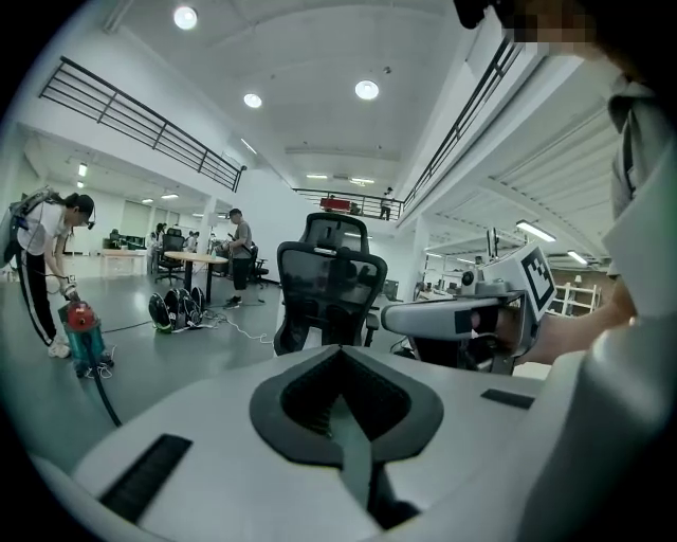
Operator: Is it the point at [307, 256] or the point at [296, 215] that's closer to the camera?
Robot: The point at [307, 256]
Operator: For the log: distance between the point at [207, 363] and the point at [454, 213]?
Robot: 492 centimetres
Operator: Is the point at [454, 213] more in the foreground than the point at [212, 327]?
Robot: No
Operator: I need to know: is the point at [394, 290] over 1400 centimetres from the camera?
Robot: No
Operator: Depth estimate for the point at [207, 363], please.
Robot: 103 centimetres
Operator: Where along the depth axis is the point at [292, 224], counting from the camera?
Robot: 463 centimetres
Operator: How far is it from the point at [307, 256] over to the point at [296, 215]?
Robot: 436 centimetres
